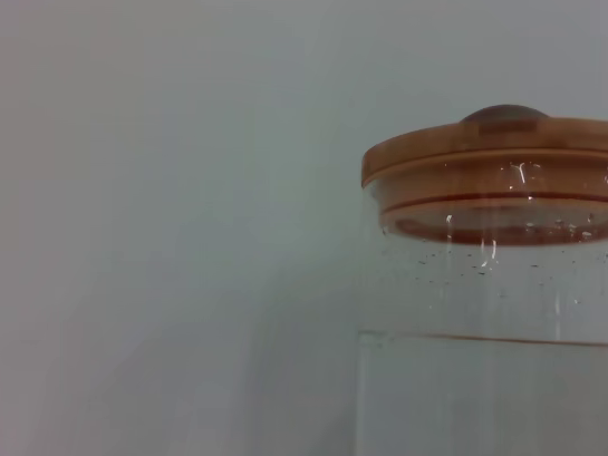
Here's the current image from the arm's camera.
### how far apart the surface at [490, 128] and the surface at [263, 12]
Roughly 248mm

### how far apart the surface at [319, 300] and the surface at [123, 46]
Roughly 217mm

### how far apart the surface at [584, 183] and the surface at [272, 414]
Roughly 241mm

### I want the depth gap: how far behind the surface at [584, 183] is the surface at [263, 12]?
Roughly 198mm

